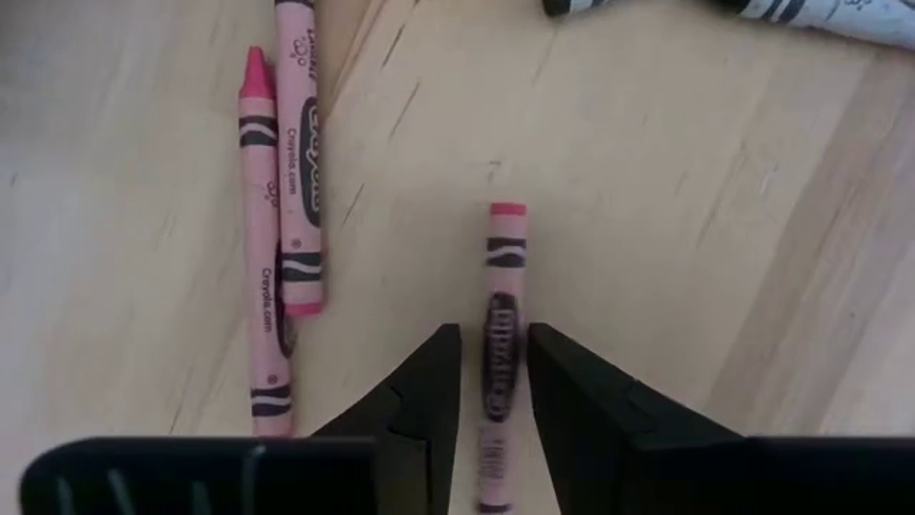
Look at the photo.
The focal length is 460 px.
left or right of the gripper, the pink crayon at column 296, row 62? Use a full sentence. In the photo, the pink crayon at column 296, row 62 is found to the left of the gripper.
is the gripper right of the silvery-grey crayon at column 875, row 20 No
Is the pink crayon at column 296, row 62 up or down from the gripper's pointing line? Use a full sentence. To aim directly at the pink crayon at column 296, row 62, the end effector must shift, in its own frame, up.
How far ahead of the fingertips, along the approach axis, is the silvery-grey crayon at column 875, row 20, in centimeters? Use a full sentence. Counting only the direction the gripper points, the silvery-grey crayon at column 875, row 20 is ahead of the jaw tips by 1.2 cm.
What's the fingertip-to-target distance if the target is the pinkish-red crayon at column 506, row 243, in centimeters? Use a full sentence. The Euclidean distance from the gripper fingertips to the pinkish-red crayon at column 506, row 243 is 2.4 cm.
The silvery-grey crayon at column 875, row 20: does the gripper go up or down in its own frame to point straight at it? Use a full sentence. For pointing at the silvery-grey crayon at column 875, row 20, the required vertical shift in the tool frame is up.
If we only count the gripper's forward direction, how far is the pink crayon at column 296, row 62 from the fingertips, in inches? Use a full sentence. The approach-axis offset between the TCP and the pink crayon at column 296, row 62 is 0.4 in.
